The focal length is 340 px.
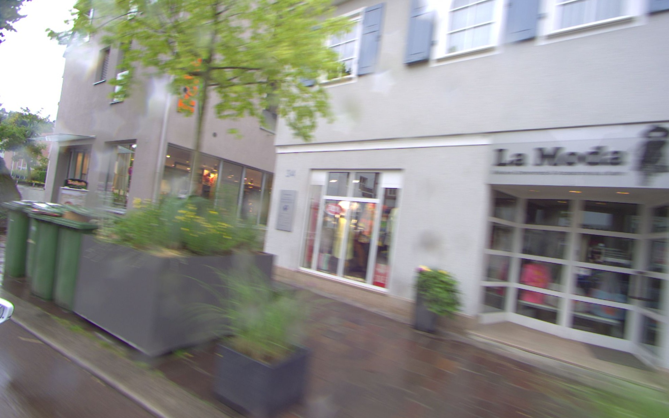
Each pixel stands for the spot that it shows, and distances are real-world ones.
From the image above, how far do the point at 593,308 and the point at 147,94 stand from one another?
723cm

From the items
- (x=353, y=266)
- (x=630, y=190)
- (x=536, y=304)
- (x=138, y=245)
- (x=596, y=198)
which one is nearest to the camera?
(x=138, y=245)

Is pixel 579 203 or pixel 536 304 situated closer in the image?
pixel 579 203

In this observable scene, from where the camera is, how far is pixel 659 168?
4053mm

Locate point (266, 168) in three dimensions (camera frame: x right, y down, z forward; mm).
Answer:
(-2930, -2015, 14434)

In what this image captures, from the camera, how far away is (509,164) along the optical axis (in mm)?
4923

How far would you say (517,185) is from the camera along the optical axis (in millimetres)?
4951

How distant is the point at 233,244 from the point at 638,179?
4811 mm

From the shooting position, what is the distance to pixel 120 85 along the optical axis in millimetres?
3913

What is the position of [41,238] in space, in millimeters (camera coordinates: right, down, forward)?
(-3579, 229, 4179)

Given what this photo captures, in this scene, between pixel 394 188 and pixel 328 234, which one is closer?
pixel 394 188

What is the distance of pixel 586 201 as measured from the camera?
18.0 ft

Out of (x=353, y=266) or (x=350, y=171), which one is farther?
(x=353, y=266)

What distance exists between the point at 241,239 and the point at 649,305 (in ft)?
19.3

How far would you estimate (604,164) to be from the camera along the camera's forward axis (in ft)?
13.9

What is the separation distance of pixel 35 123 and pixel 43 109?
7.43 feet

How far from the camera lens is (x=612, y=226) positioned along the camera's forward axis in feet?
37.0

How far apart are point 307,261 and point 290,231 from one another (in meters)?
0.76

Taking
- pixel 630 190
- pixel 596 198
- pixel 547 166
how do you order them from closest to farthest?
1. pixel 630 190
2. pixel 547 166
3. pixel 596 198

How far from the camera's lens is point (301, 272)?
7.40 meters

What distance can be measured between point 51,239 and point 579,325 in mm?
8692

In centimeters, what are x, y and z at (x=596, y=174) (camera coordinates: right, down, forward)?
(331, -54, 436)

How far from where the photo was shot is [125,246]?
344cm
